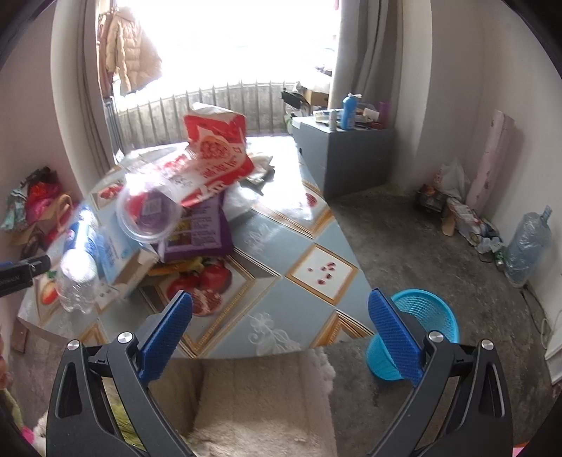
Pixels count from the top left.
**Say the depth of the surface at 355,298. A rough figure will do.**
222 mm

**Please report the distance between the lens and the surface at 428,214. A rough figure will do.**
1101 mm

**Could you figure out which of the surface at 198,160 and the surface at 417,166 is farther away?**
the surface at 417,166

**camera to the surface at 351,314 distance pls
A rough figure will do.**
207 mm

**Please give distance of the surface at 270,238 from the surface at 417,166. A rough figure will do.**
1290 mm

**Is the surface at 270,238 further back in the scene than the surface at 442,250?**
no

